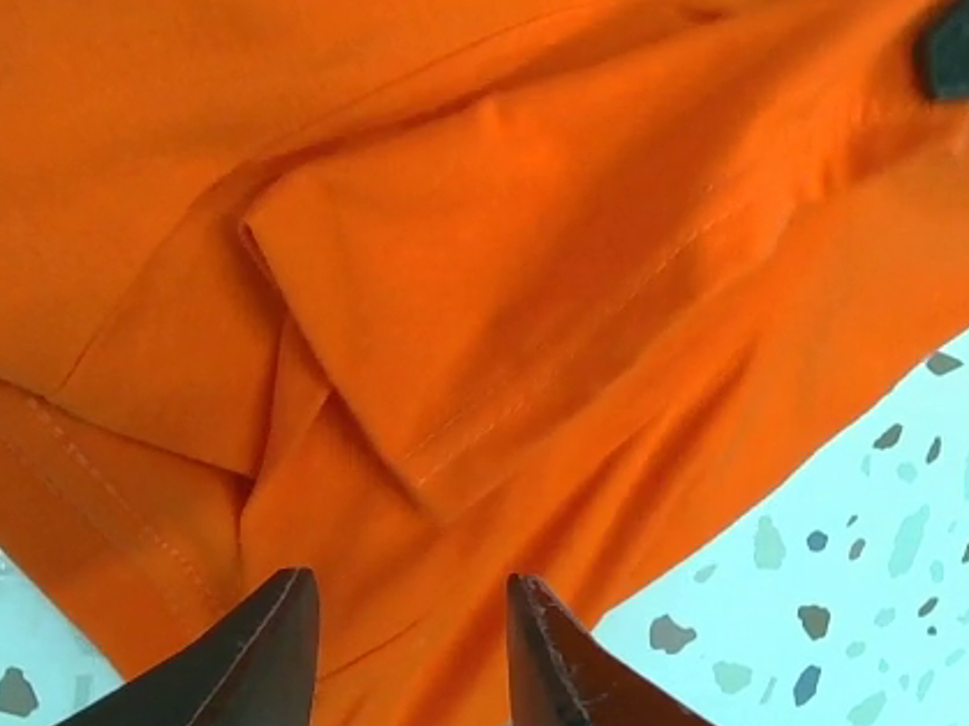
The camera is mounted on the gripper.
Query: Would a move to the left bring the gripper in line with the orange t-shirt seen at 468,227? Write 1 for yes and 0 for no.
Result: 0
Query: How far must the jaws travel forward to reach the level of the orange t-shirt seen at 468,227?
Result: 8cm
